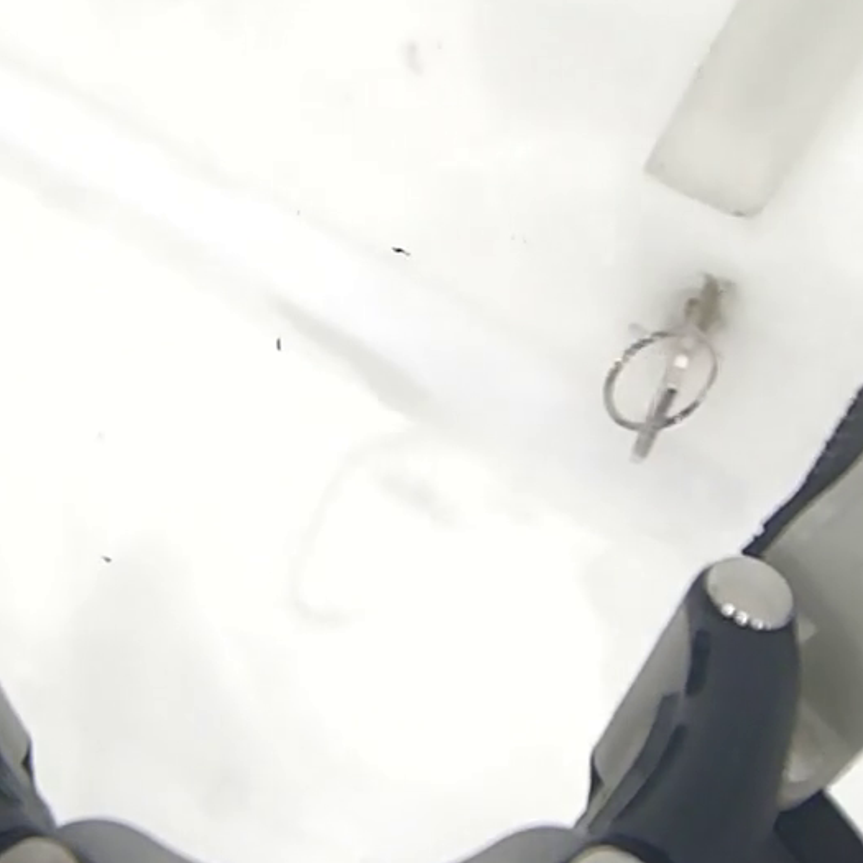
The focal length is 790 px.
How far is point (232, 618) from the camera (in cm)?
26.3
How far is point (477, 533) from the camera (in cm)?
21.7
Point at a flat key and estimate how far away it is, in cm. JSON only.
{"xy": [668, 383], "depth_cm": 15.0}
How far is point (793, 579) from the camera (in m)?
0.084
